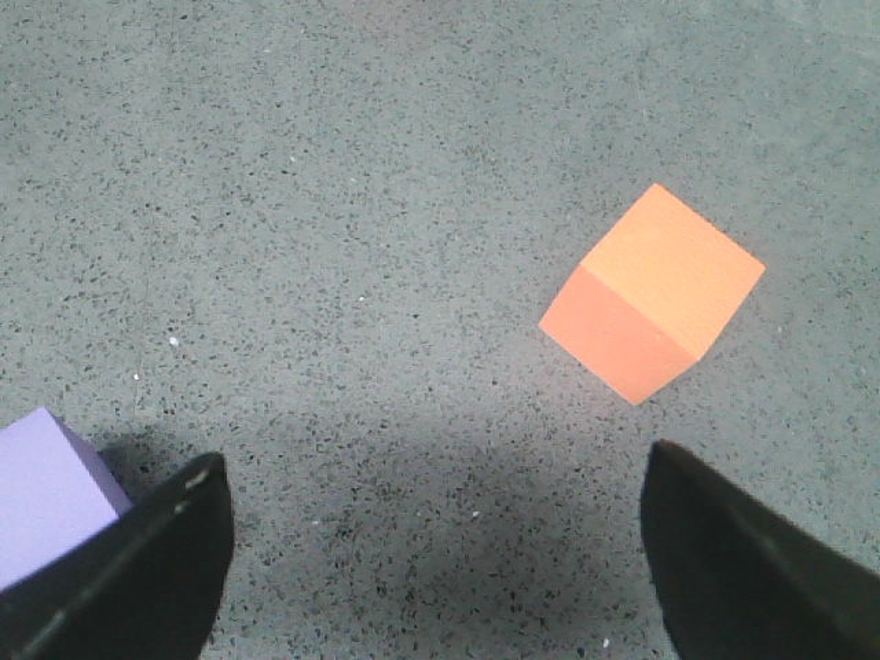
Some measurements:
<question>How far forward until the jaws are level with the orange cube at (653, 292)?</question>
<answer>16 cm or so.</answer>
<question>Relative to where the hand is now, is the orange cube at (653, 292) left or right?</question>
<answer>Easy: right.</answer>
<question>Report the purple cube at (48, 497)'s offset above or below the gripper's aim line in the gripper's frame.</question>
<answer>Move the gripper 5 cm down.</answer>
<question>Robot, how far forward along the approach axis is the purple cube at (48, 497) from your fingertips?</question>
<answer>8 cm forward.</answer>
